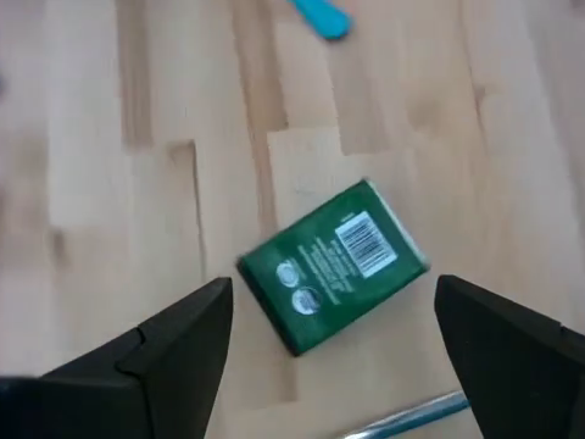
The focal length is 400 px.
Current distance from fingertips to the green rectangular spice tin seen at [335, 264]? Spell it out.

Nine centimetres.

